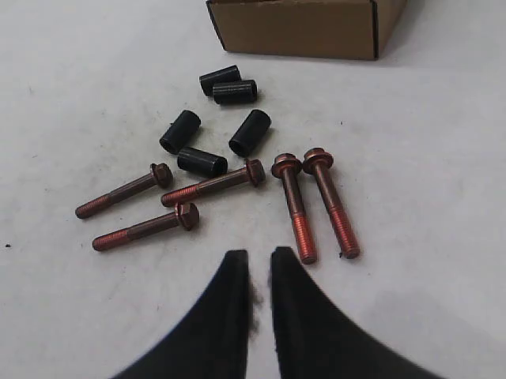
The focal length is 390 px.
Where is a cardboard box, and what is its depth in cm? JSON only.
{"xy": [352, 29], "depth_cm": 29.7}
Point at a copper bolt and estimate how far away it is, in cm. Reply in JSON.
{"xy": [319, 161], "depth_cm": 24.6}
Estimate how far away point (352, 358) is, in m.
0.070
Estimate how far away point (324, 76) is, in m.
0.322
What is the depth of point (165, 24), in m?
0.463
